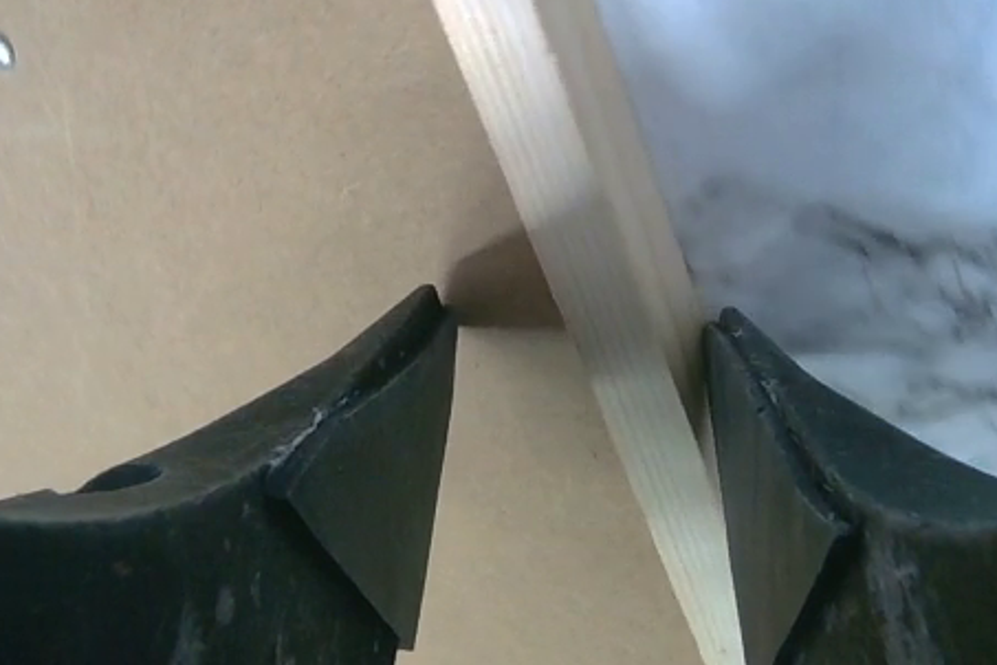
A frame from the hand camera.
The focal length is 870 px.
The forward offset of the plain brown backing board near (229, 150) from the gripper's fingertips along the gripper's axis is 3.9 cm.
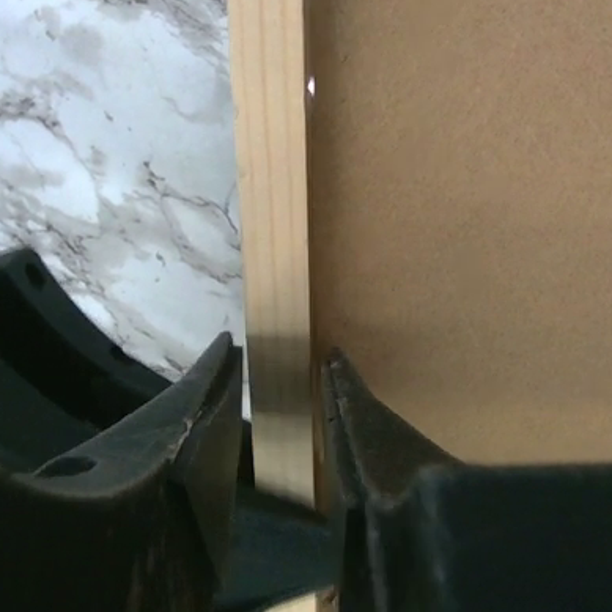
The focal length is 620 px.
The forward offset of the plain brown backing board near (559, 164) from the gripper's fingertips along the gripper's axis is 3.1 cm.
